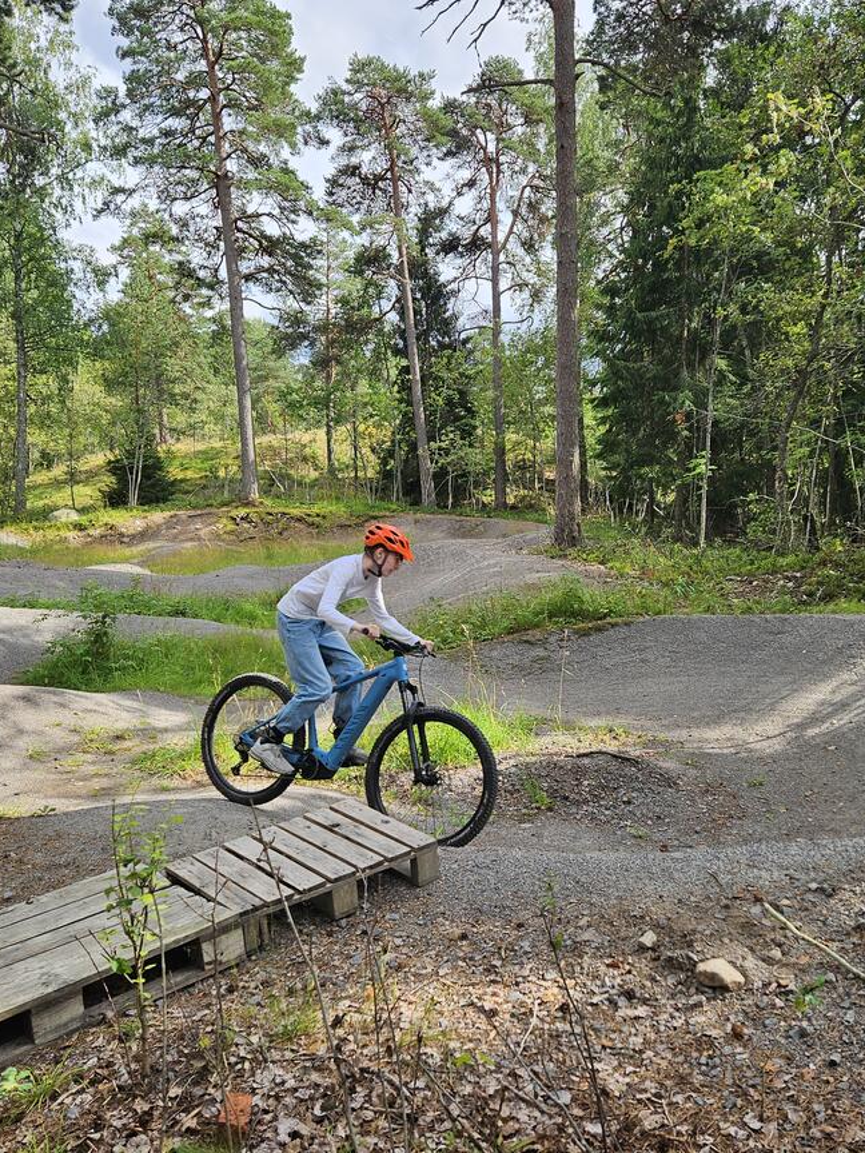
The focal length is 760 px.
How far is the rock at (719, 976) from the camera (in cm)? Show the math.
Edges: (694, 971), (745, 979)
Physical span ≈ 22.2 cm
Apparent span = √((745 - 694)² + (979 - 971)²) = 52 px
Depth = focal length · physical span / apparent span = 760 · 22.2 / 52 = 324.5 cm
